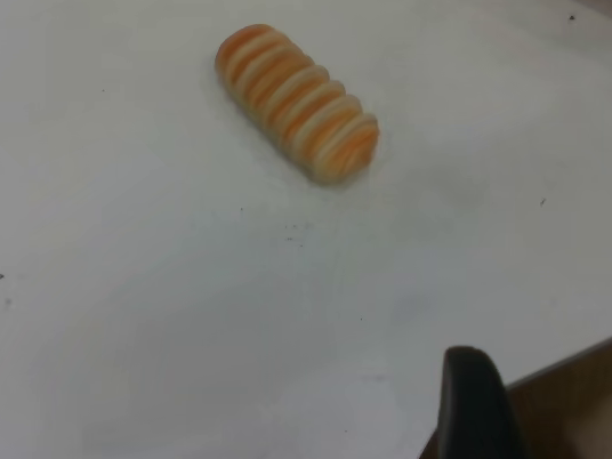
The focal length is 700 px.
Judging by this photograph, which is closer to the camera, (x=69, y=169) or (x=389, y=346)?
(x=389, y=346)

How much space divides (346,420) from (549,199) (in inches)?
7.99

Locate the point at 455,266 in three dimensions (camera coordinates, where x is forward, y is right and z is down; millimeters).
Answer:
(431, 92, 23)

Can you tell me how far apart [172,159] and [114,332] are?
0.429ft

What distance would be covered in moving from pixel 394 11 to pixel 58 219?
11.87 inches

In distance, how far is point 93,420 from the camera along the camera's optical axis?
15.06 inches

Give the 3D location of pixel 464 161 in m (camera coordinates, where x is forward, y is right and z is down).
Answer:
(0.478, 0.109, -0.047)

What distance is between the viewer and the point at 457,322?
40.9 cm

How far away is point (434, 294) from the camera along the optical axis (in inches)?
16.54

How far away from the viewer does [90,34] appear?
545mm

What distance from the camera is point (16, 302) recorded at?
424 mm

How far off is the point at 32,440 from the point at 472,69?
1.264 ft

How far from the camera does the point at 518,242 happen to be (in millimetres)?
440

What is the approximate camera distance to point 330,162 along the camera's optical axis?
45.2 cm

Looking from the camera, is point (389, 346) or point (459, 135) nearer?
point (389, 346)

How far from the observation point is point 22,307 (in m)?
0.42
